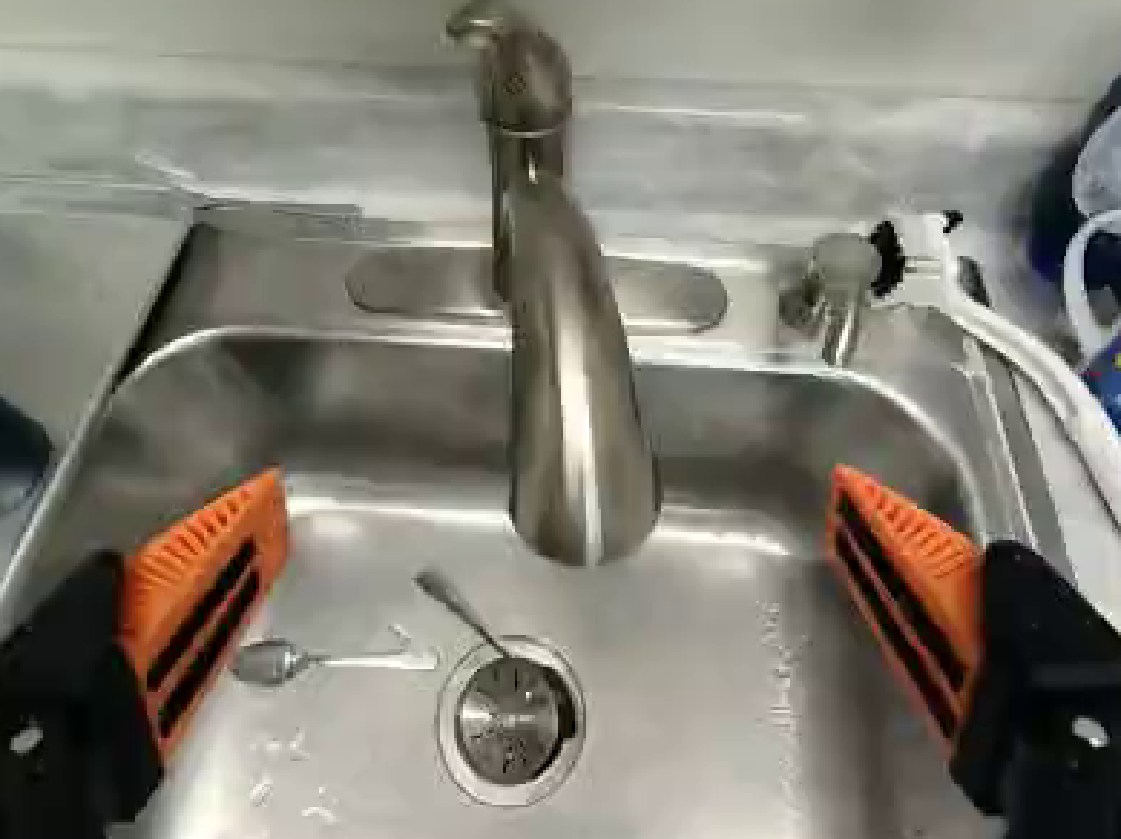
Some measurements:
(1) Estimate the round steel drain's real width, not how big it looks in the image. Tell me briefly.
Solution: That'd be about 108 millimeters.
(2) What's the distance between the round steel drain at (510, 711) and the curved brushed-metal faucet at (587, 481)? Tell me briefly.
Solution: About 392 millimeters.
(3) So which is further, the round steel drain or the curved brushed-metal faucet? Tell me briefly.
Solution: It's the round steel drain.
